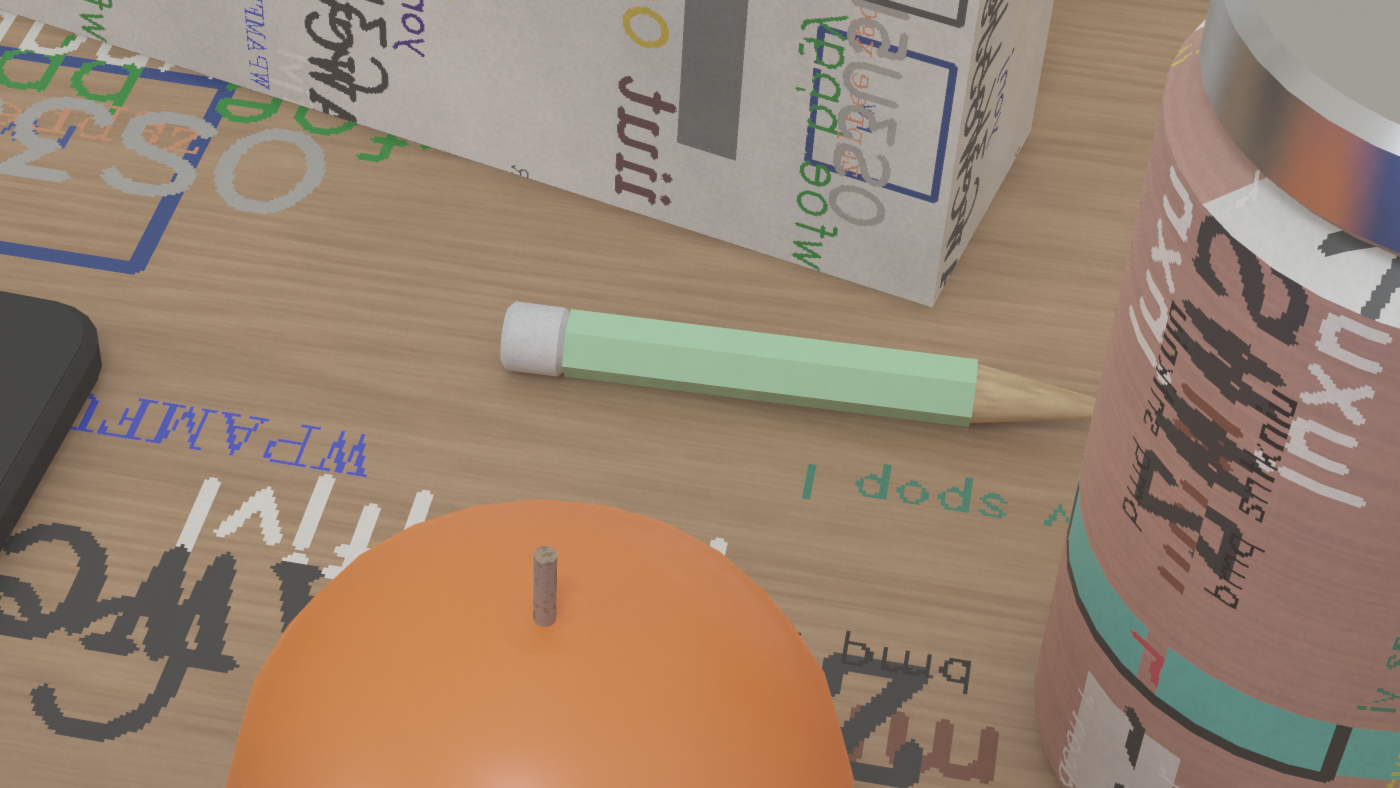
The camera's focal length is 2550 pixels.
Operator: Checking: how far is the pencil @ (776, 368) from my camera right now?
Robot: around 391 mm
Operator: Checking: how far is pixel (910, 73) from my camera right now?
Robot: around 386 mm
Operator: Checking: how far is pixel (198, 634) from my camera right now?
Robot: around 358 mm
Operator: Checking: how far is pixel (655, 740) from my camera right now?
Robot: around 269 mm
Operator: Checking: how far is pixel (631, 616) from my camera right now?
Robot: around 278 mm
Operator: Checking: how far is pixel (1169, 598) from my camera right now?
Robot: around 301 mm
